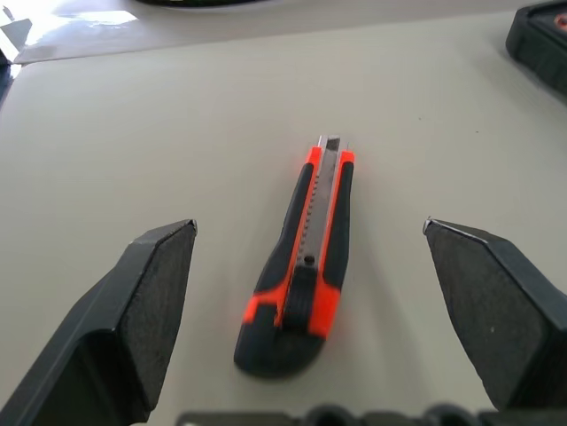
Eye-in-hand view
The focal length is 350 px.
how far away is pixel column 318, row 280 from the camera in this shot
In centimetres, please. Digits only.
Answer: 13.4
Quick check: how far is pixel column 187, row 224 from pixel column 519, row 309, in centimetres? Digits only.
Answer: 8.1
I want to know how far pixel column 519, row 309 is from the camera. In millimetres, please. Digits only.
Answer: 64
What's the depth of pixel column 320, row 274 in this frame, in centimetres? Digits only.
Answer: 13.6
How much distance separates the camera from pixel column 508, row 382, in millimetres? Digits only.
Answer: 66
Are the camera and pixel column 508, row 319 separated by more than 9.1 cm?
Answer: No
